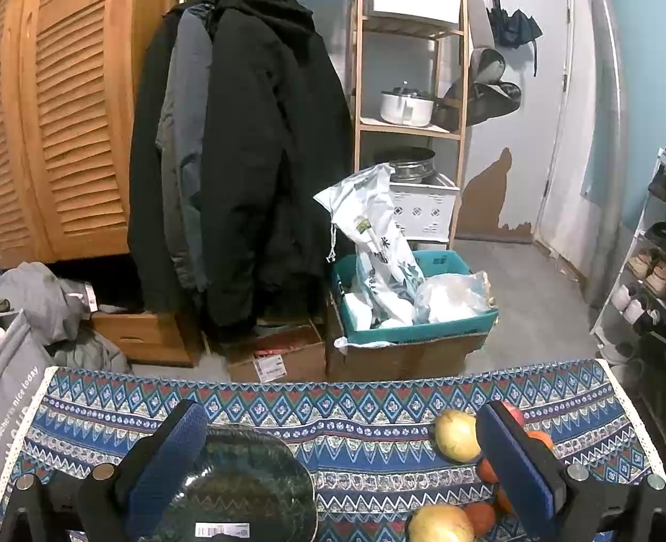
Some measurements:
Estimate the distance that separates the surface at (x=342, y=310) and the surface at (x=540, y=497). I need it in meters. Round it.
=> 0.64 meters
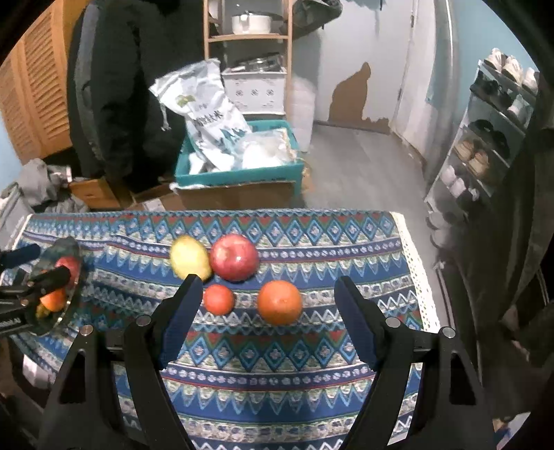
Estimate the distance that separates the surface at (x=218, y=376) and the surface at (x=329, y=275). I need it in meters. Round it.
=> 0.24 meters
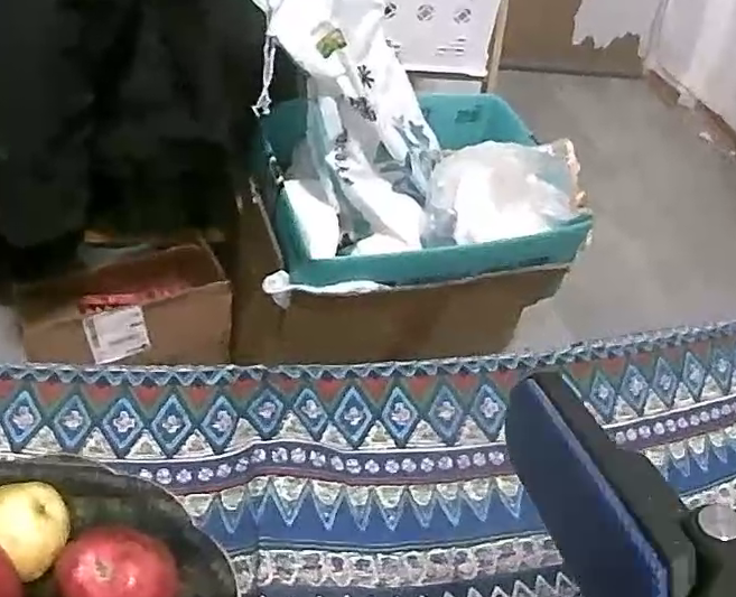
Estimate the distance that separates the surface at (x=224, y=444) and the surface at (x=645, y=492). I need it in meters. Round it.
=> 0.41 meters
